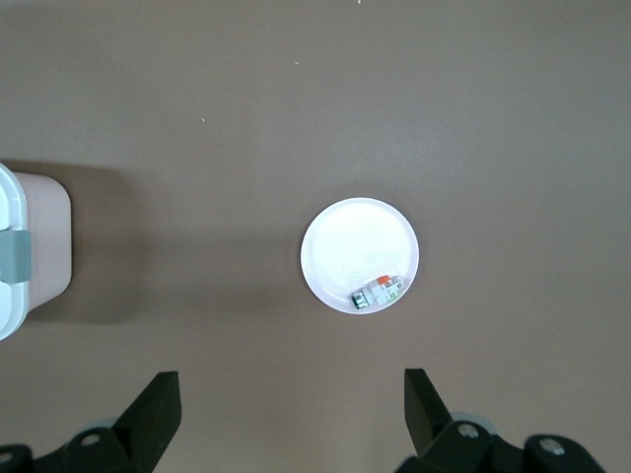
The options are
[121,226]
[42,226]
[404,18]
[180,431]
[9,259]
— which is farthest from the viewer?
[180,431]

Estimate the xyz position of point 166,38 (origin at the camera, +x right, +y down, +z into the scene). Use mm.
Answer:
(-229, -302, 573)

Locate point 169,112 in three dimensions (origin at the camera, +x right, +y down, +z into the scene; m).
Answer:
(-0.230, -0.194, 0.587)

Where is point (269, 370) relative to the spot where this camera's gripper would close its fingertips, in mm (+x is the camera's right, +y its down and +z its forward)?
(-70, 162, 475)

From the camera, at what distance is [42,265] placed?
0.523 metres

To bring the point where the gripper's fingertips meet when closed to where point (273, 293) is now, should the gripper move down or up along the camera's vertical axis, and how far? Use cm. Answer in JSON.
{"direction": "down", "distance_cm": 3.0}

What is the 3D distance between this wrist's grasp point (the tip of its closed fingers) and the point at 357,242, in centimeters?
45.4

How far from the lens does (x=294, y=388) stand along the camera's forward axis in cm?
64.3

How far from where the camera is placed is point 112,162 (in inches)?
23.51

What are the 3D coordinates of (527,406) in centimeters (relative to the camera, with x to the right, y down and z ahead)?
(35.9, 28.8, 64.5)

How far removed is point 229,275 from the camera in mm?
619

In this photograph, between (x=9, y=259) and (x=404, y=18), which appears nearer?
(x=9, y=259)

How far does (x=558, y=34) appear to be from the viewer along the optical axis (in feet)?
1.865

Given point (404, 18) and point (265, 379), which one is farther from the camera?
point (265, 379)

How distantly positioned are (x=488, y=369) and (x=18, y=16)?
36.37 inches

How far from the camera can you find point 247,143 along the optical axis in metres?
0.592

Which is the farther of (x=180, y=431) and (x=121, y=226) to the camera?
(x=180, y=431)

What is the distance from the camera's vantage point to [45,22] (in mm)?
571

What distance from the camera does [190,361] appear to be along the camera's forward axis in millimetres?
638

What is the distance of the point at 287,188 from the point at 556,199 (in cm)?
42.7

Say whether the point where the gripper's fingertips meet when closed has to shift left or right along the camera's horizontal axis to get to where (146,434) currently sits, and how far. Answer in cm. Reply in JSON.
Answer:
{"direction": "left", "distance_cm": 4.3}

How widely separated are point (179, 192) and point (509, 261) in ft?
1.769

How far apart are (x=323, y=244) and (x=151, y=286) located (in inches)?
11.45

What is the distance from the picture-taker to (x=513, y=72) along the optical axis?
22.67 inches

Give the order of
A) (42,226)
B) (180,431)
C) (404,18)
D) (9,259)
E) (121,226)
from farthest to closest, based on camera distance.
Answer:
1. (180,431)
2. (121,226)
3. (404,18)
4. (42,226)
5. (9,259)

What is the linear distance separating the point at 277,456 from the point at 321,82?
0.629m

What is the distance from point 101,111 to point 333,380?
1.873 ft
